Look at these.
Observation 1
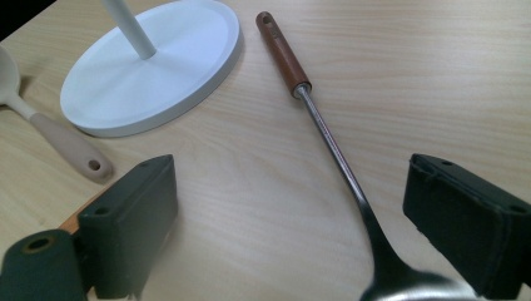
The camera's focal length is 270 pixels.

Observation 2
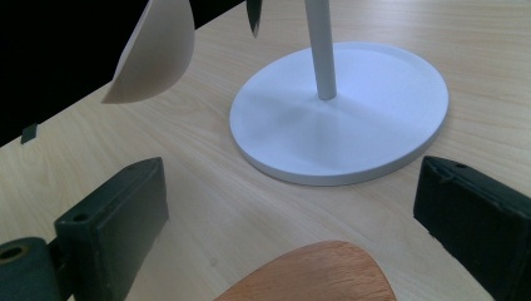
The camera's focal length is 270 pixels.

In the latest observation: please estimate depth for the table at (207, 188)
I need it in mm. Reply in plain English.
Seen from the camera, the table at (207, 188) lies at a depth of 245 millimetres.
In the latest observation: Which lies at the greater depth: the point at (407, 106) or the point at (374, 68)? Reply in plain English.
In terms of distance to the camera, between the point at (407, 106) and the point at (374, 68) the larger belongs to the point at (374, 68).
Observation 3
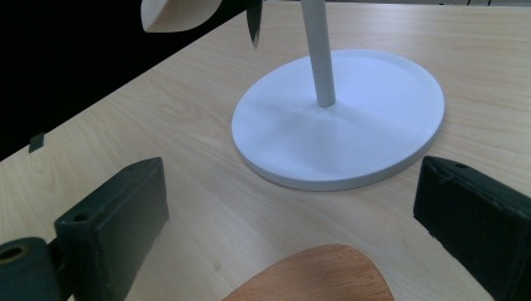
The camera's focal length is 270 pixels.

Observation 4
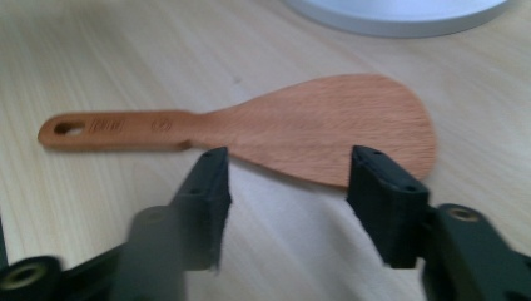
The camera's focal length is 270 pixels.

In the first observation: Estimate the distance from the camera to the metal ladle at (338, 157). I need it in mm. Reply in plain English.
Relative to the camera, the metal ladle at (338, 157) sits at a depth of 176 millimetres.
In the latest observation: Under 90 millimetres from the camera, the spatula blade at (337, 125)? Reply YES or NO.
NO
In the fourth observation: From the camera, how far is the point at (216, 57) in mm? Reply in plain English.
The z-distance from the camera to the point at (216, 57) is 196 millimetres.
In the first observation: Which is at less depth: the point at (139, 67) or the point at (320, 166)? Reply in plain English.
Of the point at (139, 67) and the point at (320, 166), the shallower in depth is the point at (320, 166).
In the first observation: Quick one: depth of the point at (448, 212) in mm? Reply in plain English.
The point at (448, 212) lies at roughly 78 millimetres from the camera.
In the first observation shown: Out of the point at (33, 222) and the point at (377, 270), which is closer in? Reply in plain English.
Looking at the point at (33, 222) and the point at (377, 270), what sits nearer the lens is the point at (377, 270).
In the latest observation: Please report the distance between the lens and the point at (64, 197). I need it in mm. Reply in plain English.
The point at (64, 197) has a depth from the camera of 144 millimetres.
